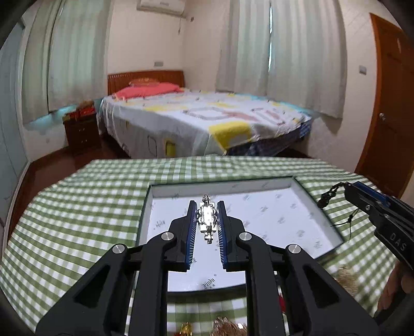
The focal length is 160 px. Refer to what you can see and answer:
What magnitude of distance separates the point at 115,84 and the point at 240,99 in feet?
5.731

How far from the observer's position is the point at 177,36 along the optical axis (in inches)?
83.48

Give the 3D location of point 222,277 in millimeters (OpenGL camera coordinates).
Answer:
(20, -151, -179)

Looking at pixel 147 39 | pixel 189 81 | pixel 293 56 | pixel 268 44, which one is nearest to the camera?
pixel 293 56

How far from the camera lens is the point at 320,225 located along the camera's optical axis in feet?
0.792

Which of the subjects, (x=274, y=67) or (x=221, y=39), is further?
(x=221, y=39)

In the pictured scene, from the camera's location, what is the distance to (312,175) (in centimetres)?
40.8

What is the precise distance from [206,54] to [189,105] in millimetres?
1763

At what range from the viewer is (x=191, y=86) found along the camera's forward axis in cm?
251.9

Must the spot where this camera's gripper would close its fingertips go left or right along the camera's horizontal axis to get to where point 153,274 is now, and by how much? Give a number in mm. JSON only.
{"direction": "left", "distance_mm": 20}

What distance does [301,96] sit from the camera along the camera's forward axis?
129.8cm

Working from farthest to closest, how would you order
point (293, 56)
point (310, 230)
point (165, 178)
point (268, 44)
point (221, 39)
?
point (221, 39) > point (268, 44) > point (293, 56) > point (165, 178) > point (310, 230)

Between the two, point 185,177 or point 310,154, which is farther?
point 310,154

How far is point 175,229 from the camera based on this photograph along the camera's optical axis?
85 millimetres

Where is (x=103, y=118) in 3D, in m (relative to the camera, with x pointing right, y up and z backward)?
(-1.306, 0.607, -1.644)

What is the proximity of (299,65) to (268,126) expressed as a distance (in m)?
1.098

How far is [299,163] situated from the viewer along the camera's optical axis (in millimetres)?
526

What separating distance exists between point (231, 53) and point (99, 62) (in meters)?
1.767

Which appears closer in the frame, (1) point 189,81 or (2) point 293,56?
(2) point 293,56

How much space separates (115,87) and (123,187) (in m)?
2.185

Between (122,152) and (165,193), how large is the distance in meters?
1.570

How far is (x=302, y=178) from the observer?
1.274 ft

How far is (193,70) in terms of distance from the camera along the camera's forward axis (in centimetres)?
234.3

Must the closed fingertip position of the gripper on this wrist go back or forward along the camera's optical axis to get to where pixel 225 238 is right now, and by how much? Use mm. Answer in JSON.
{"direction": "back", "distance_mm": 52}

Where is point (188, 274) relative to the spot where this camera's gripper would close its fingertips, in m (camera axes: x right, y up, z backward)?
(-0.025, -0.113, -0.050)

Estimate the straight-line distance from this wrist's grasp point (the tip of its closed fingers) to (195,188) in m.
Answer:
0.191

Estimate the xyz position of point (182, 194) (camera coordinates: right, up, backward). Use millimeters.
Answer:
(-50, -57, -321)
